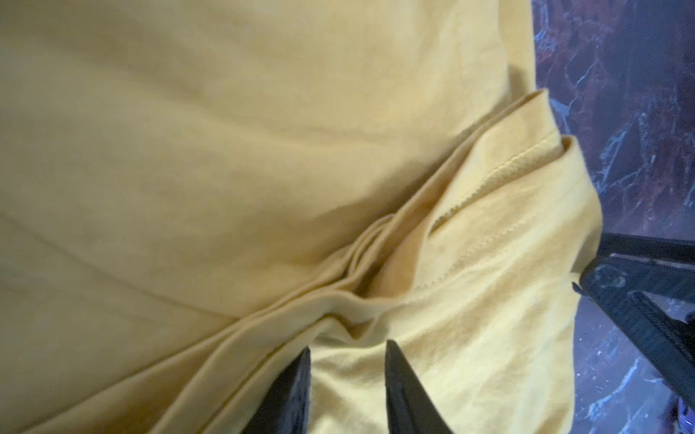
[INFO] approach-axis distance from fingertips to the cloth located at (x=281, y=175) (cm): 1.6
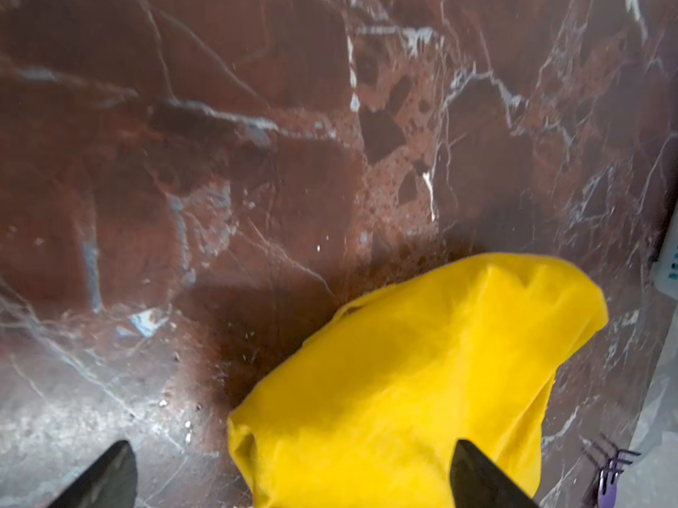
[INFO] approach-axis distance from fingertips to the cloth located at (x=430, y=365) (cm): 6.0
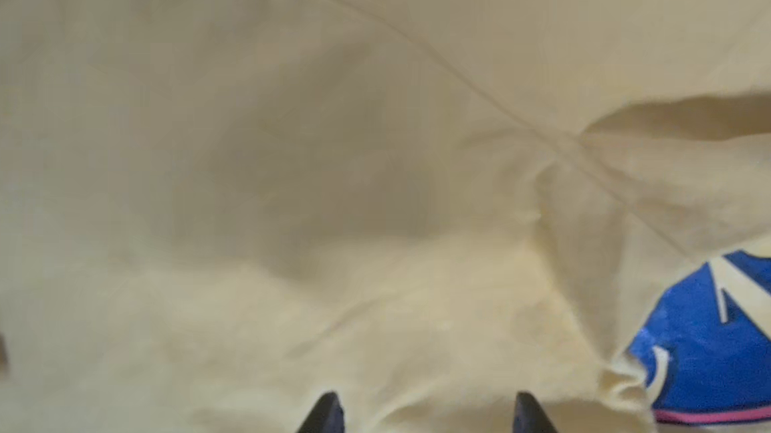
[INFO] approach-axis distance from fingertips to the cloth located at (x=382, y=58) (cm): 6.4
